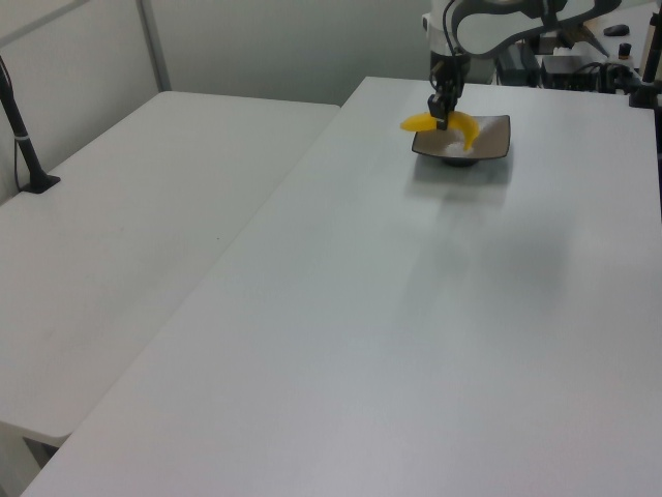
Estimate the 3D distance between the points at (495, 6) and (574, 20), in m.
0.118
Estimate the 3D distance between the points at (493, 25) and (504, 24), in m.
0.016
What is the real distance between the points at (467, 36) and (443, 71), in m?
0.184
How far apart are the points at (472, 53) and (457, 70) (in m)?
0.159
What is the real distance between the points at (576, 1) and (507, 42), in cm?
11.8
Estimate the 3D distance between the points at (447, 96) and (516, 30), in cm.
27.4
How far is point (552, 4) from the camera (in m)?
0.926
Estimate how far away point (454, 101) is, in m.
1.287
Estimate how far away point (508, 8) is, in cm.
95.9
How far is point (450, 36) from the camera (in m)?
1.124
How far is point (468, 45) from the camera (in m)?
1.015
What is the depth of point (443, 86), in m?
1.211
